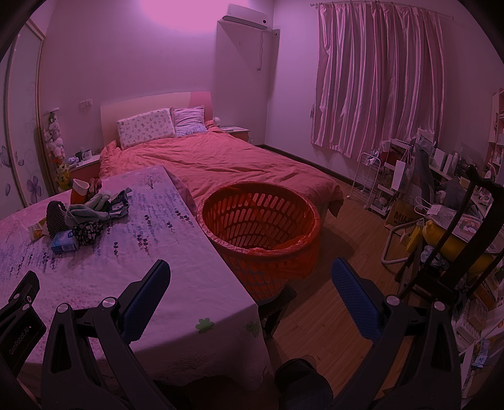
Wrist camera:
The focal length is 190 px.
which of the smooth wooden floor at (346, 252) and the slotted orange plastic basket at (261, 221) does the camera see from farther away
smooth wooden floor

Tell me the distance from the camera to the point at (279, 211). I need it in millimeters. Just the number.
528

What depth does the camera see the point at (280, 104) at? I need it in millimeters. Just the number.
2722

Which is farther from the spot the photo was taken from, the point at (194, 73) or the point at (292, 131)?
point at (292, 131)

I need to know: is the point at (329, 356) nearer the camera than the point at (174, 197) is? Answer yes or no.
no

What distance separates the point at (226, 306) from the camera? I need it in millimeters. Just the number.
213

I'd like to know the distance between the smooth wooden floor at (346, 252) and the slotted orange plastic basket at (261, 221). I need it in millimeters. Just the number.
964

